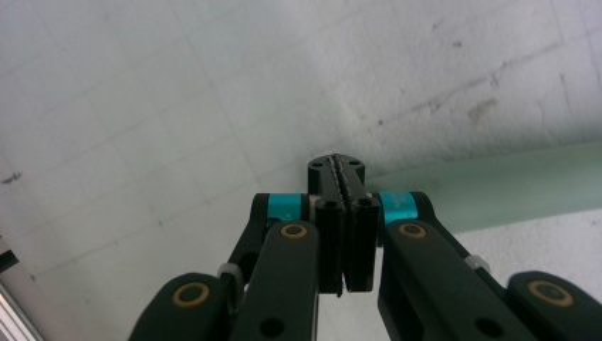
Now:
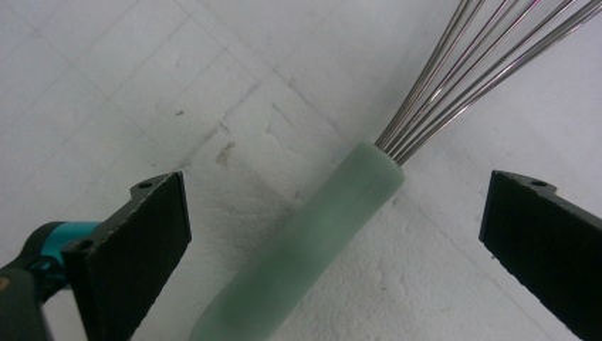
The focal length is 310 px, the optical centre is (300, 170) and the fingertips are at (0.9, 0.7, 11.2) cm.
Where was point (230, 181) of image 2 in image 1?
[472, 140]
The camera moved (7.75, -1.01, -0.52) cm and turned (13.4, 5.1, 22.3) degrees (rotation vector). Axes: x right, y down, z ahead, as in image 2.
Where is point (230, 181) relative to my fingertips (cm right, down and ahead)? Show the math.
Same point in image 1: (472, 140)
Lens distortion: small
Corrected for the turn = (472, 140) rotated by (-13.4, -5.1, -22.3) degrees = (426, 156)
Disparity in x = 426 - 230 = 196 px
Pixels from centre = 426 - 300 = 126 px
Depth = (focal length * move right - pixels from centre * move ahead) / disparity = (310 * 7.75 - 126 * (-0.52)) / 196 = (2402.5 - (-65.52)) / 196 = 2468.02 / 196 = 12.6 cm
Right of the camera = (x - centre x) * depth / focal length = (230 - 300) * 12.6 / 310 = -2.8 cm
Down from the camera = (y - centre y) * depth / focal length = (181 - 170) * 12.6 / 310 = 0.4 cm
Offset = (right, down, depth) - fingertips = (-2.8, 0.4, 12.6) - (0.9, 0.7, 11.2) = (-3.7, -0.3, 1.4) cm
Between the fingers? maybe
